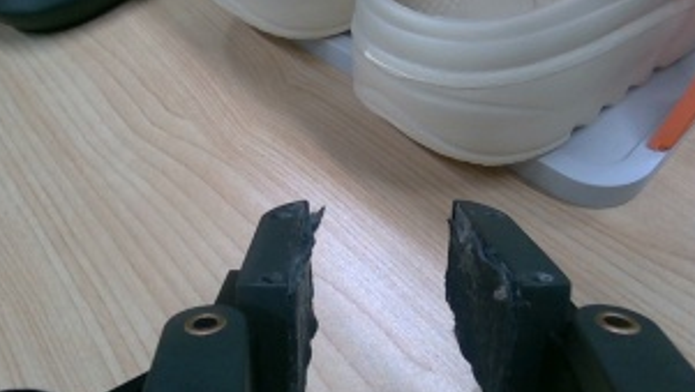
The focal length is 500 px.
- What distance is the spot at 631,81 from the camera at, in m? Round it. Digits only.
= 0.18
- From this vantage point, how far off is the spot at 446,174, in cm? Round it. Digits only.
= 20
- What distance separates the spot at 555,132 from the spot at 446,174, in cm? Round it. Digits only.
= 4
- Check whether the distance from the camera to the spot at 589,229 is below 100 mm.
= no
